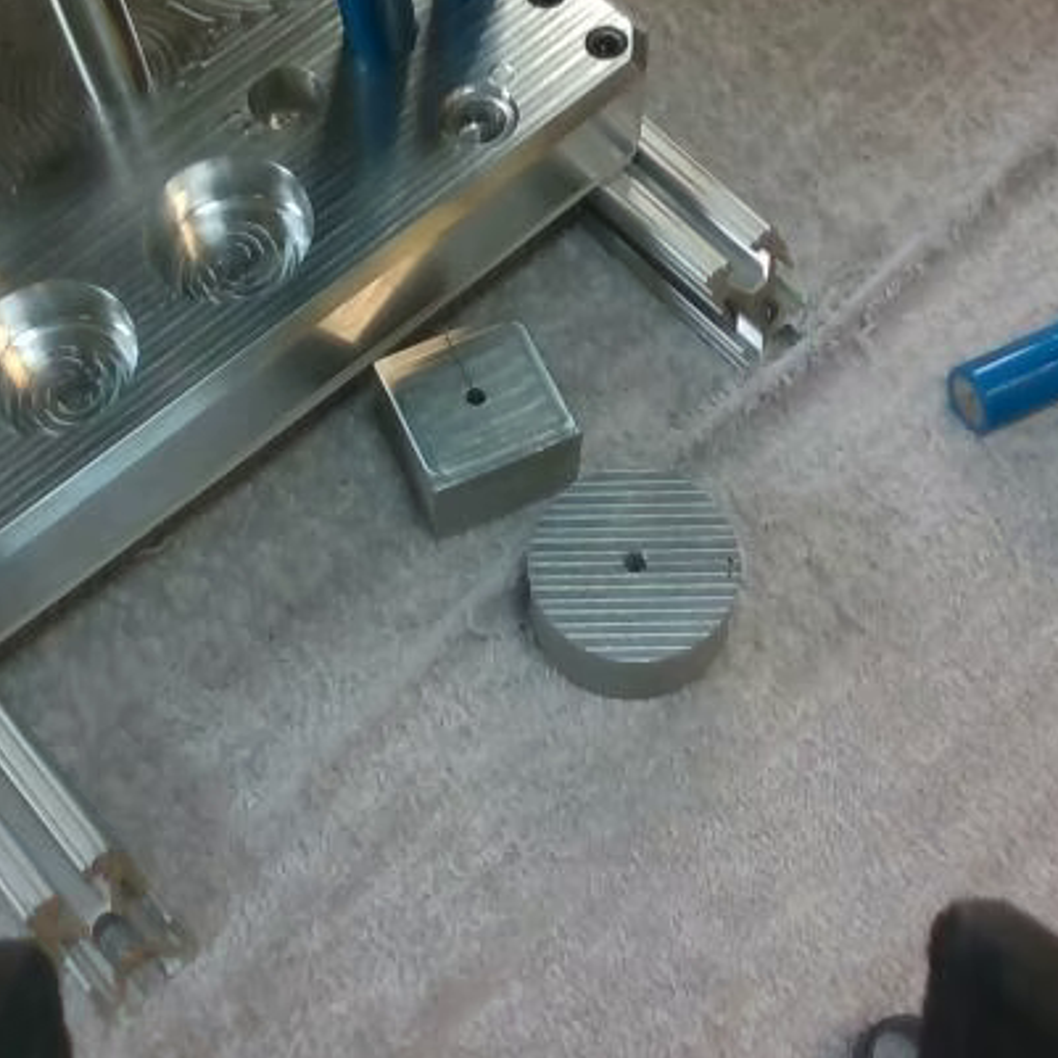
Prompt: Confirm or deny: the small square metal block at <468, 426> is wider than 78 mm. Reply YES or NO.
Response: NO

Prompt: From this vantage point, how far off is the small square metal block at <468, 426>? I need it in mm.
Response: approx. 390 mm

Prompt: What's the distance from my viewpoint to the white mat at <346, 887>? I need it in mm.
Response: approx. 375 mm

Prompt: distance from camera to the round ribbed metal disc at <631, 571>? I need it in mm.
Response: approx. 374 mm

